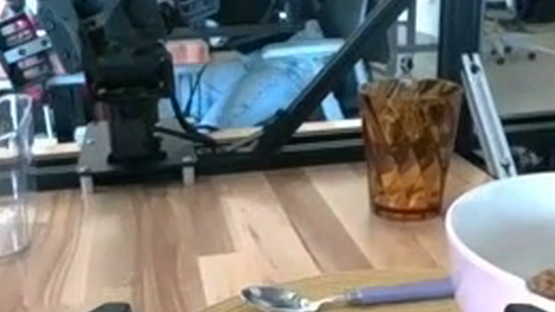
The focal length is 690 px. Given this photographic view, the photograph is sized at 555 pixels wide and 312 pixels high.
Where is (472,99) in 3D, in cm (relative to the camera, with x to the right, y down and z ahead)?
(21.2, -6.0, 76.6)

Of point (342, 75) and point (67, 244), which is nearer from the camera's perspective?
point (67, 244)

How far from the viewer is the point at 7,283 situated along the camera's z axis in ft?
1.749

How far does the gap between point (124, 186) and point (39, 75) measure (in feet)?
0.640

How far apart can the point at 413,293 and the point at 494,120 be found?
0.337 metres

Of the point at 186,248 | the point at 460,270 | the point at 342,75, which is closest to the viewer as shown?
the point at 460,270

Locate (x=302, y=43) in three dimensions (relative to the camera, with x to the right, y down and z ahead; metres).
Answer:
(0.066, -0.302, 1.931)

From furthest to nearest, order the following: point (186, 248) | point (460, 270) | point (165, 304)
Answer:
point (186, 248) → point (165, 304) → point (460, 270)

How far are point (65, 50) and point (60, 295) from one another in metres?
0.197

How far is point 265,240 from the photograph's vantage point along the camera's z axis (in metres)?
0.598

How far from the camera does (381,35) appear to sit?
75.4 cm

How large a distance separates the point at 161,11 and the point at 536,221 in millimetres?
336

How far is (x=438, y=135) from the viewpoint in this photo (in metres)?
0.619

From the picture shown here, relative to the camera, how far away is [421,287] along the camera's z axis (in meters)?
0.490

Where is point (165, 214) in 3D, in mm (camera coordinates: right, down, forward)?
(-108, 57, 664)

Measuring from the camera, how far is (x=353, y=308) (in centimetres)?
47.1

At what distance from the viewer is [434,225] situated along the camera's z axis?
0.614m

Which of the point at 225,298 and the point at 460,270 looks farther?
the point at 225,298

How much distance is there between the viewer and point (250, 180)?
0.752 meters

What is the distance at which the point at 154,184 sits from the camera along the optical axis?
748mm

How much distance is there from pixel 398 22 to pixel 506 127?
17.9 centimetres

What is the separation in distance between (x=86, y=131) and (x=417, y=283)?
49.7 centimetres

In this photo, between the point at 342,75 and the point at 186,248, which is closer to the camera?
the point at 186,248
